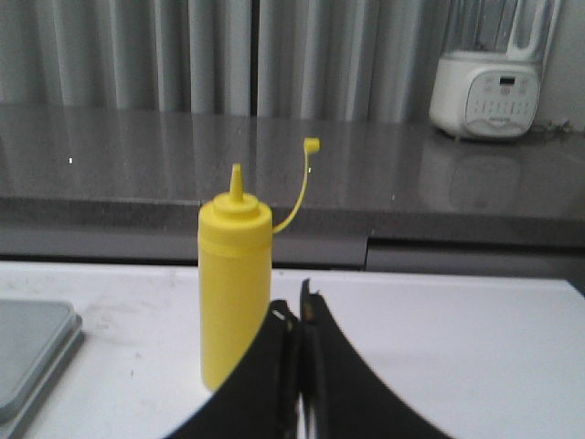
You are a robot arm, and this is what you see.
1. Does the end effector have to travel left to line up with the yellow seasoning bottle at pixel (234, 237)?
yes
2. How far ahead along the tool axis is the yellow seasoning bottle at pixel (234, 237) from the TCP?
226 mm
